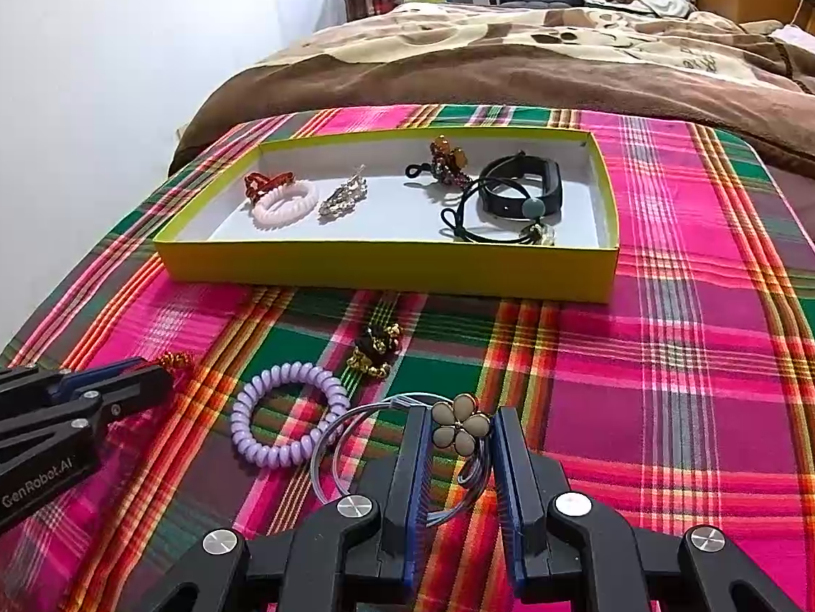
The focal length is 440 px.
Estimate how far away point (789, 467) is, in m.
0.135
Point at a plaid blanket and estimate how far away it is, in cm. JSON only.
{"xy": [718, 396], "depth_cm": 16.6}
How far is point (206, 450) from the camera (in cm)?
16.6
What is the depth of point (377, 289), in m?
0.233
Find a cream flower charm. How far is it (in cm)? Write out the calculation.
Position in the image: (463, 425)
Endpoints: (460, 395), (462, 456)
Size in pixels = sqrt((462 - 460)**2 + (456 - 395)**2) = 61 px
Actual size ~ 1.6 cm
Depth = focal length * actual size / size in pixels = 440 * 1.6 / 61 = 11.5 cm
